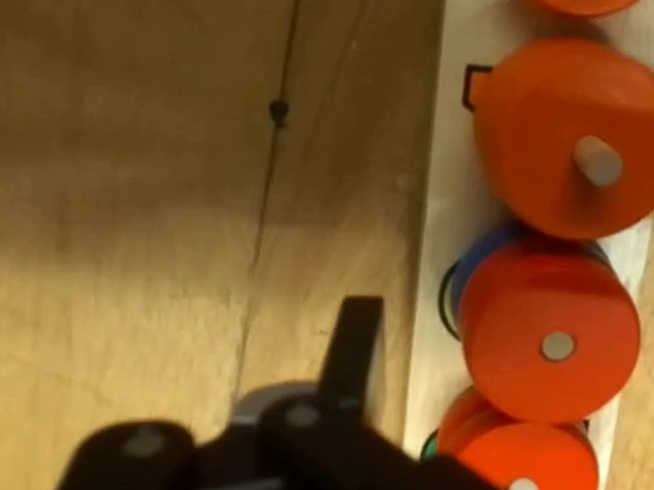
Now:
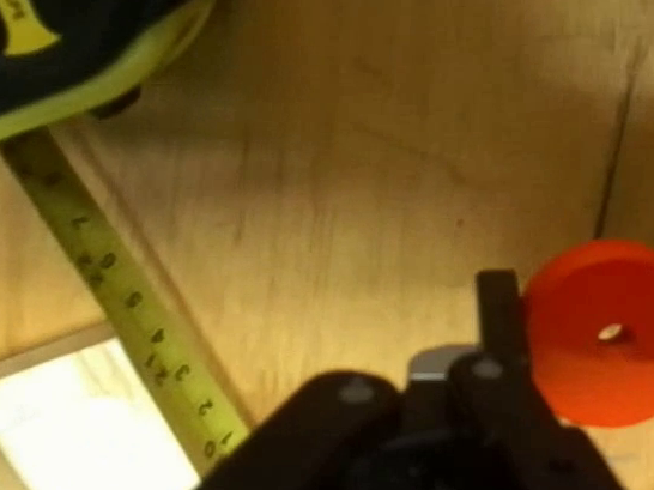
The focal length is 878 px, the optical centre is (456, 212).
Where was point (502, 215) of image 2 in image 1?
hidden
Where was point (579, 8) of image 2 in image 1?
[198, 274]
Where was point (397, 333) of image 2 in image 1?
out of view
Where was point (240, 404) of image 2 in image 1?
out of view
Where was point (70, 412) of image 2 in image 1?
out of view
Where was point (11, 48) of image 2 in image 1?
out of view
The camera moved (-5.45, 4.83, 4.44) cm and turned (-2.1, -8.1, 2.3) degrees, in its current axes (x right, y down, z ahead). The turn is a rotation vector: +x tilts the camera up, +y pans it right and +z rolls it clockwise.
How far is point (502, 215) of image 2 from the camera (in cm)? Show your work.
In image 1: hidden, so can't triangulate
Depth by eye ≈ 18.8 cm
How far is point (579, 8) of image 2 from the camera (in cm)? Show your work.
In image 1: (198, 274)
Lens distortion: small
Without the rotation = (198, 274) rotated by (2.1, 8.1, -2.3) degrees = (331, 248)
Parallax in x = 331 − 579 = -248 px
Pixels from centre = 331 − 456 = -125 px
Depth = (focal length × move right − pixels from centre × move ahead) ÷ parallax = (878 × (-5.45) − (-125) × 4.44) ÷ (-248) = (-4785.1 − (-555)) ÷ (-248) = -4230.1 ÷ (-248) = 17.1 cm
